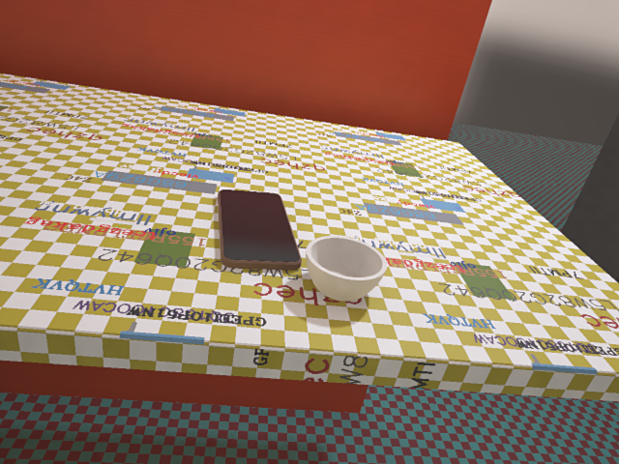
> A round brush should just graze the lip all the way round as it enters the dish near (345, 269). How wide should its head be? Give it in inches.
2.3 in.
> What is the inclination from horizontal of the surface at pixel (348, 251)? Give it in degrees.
72 deg.
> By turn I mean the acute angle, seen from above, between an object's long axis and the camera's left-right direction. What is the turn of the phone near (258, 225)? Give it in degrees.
79 deg.
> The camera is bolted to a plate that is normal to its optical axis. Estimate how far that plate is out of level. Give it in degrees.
62 deg.
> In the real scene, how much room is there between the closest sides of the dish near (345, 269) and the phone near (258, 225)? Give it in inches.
0.4 in.
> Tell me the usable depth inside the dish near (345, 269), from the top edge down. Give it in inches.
0.9 in.
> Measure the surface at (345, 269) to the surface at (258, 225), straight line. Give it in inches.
3.7 in.
